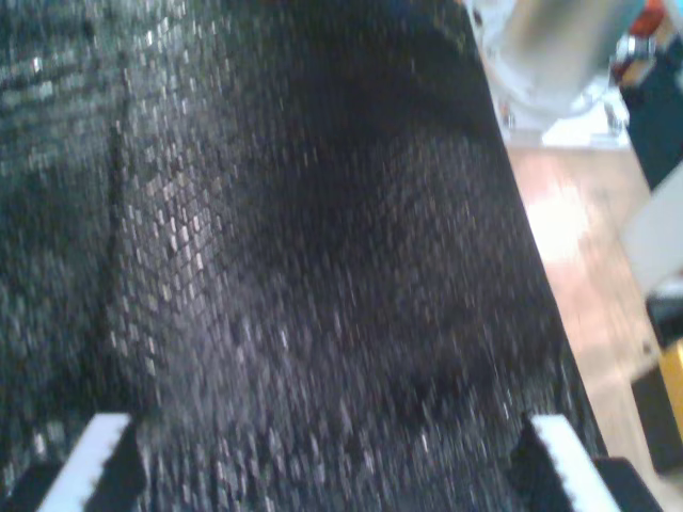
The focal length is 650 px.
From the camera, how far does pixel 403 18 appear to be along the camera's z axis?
1.664ft

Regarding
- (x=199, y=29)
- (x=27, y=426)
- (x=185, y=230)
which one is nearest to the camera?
(x=27, y=426)

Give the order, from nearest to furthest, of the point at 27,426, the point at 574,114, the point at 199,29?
1. the point at 27,426
2. the point at 199,29
3. the point at 574,114

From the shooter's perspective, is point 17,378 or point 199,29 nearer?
point 17,378

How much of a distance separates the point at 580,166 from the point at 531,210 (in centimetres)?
7.3

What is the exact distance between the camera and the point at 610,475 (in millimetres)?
113

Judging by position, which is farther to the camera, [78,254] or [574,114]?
[574,114]

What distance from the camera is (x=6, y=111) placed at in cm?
38.7

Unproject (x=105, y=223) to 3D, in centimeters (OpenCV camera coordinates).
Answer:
(-13.0, -2.0, 35.9)

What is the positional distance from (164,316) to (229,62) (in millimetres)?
198

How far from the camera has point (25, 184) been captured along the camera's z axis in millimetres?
361

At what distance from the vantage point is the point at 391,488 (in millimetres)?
309

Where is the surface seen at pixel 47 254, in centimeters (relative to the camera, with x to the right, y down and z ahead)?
(-15.4, -0.3, 34.1)

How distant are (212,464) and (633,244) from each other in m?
0.371

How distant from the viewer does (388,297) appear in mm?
370

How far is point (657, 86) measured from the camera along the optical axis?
62.8 cm

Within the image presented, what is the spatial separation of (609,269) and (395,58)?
231 mm

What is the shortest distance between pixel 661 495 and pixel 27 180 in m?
0.431

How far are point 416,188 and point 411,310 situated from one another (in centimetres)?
9.4

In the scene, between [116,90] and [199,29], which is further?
[199,29]

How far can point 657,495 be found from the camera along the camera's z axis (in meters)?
0.423

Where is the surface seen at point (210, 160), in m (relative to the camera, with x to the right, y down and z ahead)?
(-0.081, -0.062, 0.401)

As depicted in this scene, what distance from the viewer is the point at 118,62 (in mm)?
428
